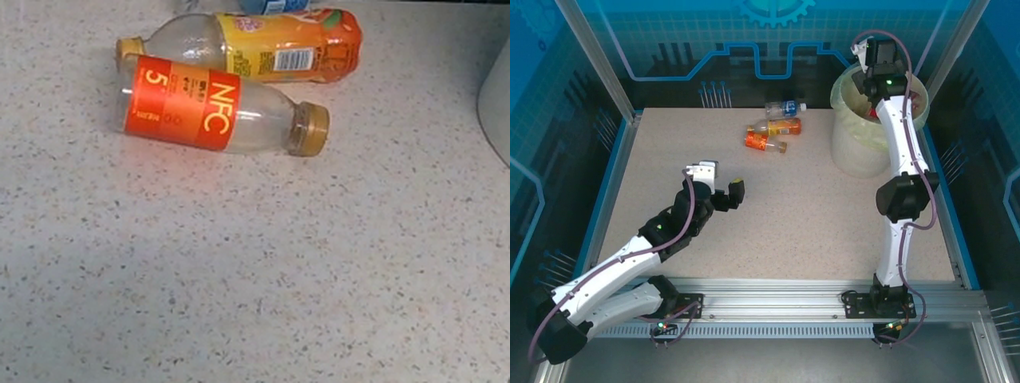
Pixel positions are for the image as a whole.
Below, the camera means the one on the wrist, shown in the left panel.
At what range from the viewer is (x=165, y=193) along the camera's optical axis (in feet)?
1.388

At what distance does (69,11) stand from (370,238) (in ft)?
1.123

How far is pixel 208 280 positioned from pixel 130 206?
7.7 cm

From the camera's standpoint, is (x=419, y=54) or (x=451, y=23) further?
(x=451, y=23)

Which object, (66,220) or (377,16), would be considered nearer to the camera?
(66,220)

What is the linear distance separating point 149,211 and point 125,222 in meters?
0.019

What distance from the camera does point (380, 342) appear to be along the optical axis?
15.09 inches

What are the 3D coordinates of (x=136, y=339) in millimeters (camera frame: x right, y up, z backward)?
(-70, -87, -346)

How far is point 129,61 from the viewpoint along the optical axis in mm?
412

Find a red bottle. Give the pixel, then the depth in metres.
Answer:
[218, 109], 0.417 metres

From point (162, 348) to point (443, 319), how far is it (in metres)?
0.187

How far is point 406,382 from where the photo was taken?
369mm

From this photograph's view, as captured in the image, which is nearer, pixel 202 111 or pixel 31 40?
pixel 202 111

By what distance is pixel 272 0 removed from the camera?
1.809ft

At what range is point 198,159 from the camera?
0.452m

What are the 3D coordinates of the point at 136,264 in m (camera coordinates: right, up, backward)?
(-0.077, -0.047, -0.379)

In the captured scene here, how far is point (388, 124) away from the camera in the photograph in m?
0.528

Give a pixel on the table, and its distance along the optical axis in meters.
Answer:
[12, 272], 0.355 meters

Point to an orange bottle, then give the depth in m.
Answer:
(264, 43), 0.477 m

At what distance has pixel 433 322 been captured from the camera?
1.319 ft
